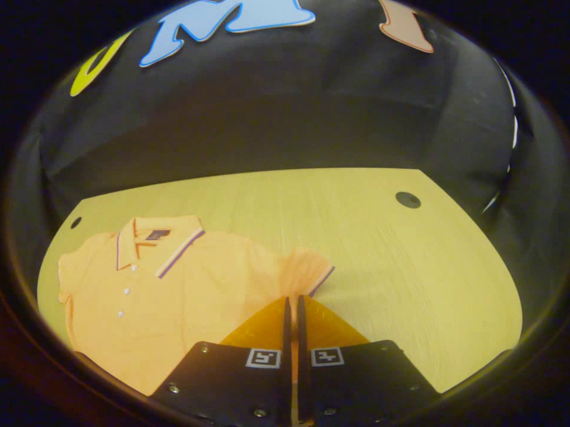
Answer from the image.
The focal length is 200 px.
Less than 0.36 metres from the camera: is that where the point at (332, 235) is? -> yes
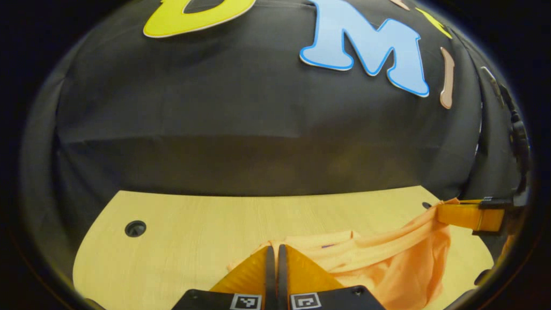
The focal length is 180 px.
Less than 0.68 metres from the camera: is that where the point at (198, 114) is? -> yes
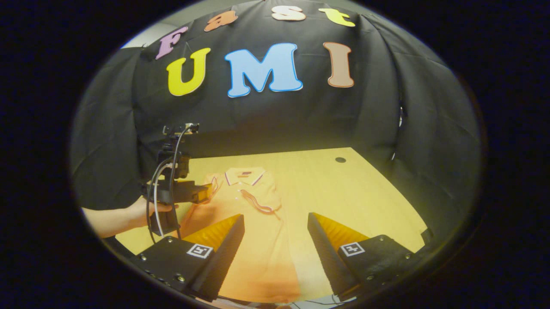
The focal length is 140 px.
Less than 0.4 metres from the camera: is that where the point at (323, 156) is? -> no
